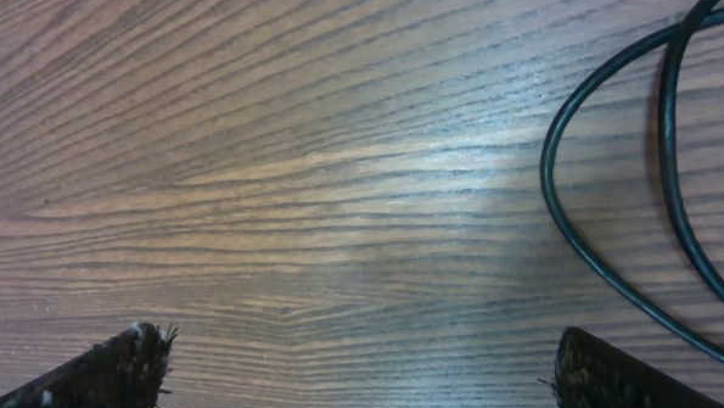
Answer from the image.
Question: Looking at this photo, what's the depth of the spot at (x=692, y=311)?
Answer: The spot at (x=692, y=311) sits about 0.137 m away.

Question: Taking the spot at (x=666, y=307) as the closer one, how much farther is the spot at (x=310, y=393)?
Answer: The spot at (x=310, y=393) sits 0.058 m further back.

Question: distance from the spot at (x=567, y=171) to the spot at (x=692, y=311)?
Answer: 0.065 m

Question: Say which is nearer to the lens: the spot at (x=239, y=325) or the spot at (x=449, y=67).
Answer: The spot at (x=449, y=67) sits closer.

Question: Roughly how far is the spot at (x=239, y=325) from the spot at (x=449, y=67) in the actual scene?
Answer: About 0.166 m.

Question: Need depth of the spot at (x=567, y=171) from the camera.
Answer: 0.148 m or so.

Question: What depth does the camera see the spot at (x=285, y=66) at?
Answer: I'd say 0.189 m.

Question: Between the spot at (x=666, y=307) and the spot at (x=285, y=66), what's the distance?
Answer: The distance is about 0.186 m.

